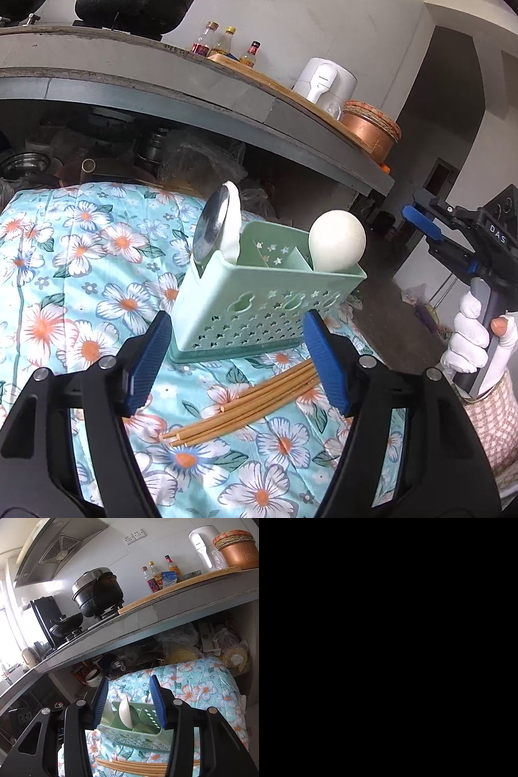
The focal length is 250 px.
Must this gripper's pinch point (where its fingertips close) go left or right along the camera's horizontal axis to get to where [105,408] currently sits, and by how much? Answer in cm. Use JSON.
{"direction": "left", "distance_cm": 2.9}

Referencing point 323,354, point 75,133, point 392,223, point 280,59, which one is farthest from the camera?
point 392,223

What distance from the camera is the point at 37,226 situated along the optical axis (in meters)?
0.235

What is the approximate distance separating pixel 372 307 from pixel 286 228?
1829mm

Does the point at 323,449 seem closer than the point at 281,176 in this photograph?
Yes

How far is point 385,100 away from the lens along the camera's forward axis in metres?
1.219

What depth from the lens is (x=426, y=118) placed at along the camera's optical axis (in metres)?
3.386

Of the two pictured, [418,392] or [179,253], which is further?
[179,253]

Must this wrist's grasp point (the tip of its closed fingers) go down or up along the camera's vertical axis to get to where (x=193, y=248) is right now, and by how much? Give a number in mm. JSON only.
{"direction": "up", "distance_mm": 41}

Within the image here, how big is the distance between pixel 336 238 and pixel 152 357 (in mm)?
185

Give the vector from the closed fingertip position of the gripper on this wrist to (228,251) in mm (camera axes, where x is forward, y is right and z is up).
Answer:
(38, -10, 37)

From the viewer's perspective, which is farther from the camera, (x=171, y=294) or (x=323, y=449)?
(x=171, y=294)

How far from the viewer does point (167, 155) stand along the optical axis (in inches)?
22.16

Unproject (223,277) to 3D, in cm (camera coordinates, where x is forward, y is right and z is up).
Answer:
(16.1, -2.4, -1.3)

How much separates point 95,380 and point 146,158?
2.766 ft

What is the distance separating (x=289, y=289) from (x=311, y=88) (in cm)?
84.3

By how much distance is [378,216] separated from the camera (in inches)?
173.01

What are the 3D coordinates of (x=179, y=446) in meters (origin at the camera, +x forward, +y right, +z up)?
(0.153, -0.063, -0.160)

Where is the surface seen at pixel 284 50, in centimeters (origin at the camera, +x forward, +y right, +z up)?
(76.1, 13.4, 89.5)

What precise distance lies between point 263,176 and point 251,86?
2.120 ft

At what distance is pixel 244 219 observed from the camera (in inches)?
19.71

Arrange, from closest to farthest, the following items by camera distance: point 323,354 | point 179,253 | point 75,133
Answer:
point 323,354
point 179,253
point 75,133

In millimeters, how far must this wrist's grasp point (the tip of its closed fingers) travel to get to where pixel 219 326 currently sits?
85

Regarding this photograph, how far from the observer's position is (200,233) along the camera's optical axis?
19.3cm

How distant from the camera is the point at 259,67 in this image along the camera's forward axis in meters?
0.778

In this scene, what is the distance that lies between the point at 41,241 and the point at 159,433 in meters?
0.264

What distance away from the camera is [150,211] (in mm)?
364
